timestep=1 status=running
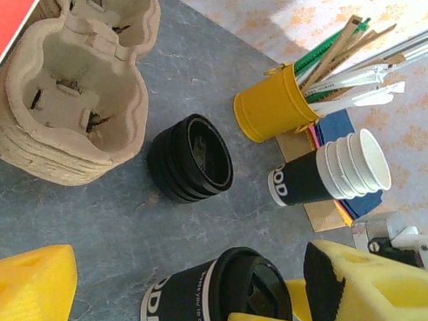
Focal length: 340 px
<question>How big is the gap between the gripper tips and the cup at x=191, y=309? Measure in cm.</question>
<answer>Distance from the claw tips to the cup at x=191, y=309 is estimated at 19.2 centimeters.</answer>
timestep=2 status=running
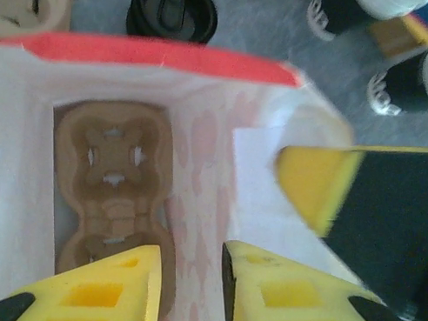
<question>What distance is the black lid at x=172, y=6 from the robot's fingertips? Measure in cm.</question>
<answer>Distance from the fingertips to the black lid at x=172, y=6: 30.9 centimeters.</answer>
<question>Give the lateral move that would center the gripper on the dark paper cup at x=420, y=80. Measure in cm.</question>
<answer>Measured sideways from the fingers, the position of the dark paper cup at x=420, y=80 is 26.9 centimeters right.</answer>
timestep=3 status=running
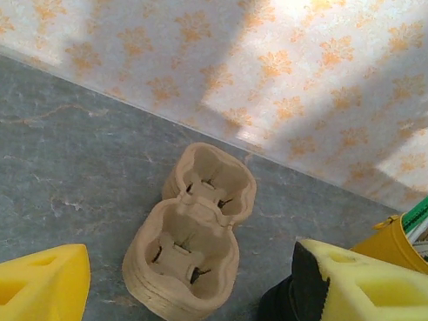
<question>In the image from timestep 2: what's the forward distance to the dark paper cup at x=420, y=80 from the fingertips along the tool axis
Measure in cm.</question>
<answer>Measured along the approach axis, the fingertips are short of the dark paper cup at x=420, y=80 by 31.8 centimeters.</answer>
